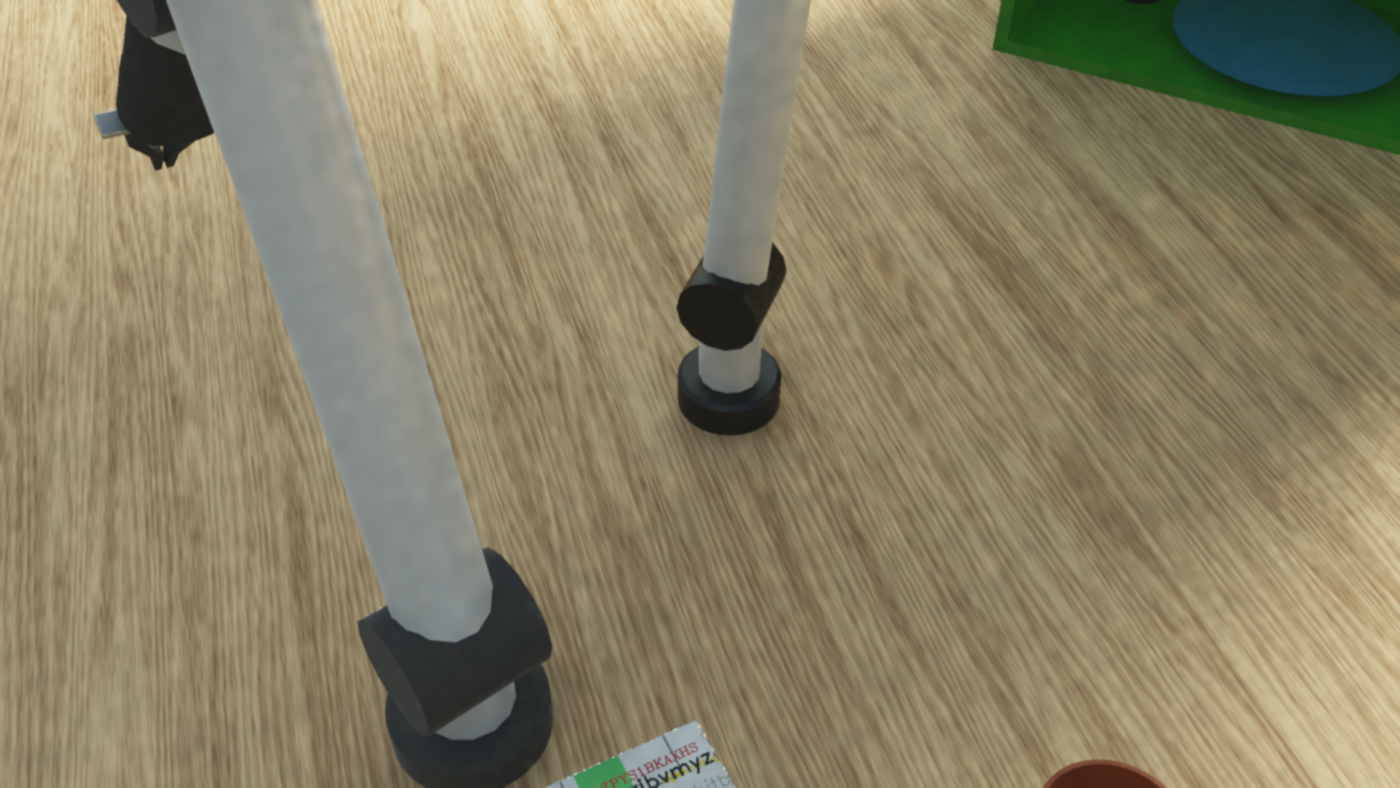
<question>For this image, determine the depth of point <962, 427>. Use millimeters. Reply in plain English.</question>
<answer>1108 mm.</answer>
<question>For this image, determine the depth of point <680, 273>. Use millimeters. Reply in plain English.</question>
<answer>1243 mm.</answer>
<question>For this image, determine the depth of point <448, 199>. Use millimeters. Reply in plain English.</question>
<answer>1319 mm.</answer>
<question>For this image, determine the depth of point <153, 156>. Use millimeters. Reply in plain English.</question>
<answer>858 mm.</answer>
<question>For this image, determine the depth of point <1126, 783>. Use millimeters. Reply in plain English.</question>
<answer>803 mm.</answer>
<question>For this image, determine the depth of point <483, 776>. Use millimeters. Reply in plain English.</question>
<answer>855 mm.</answer>
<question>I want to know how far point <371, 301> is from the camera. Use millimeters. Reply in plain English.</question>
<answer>Roughly 671 mm from the viewpoint.</answer>
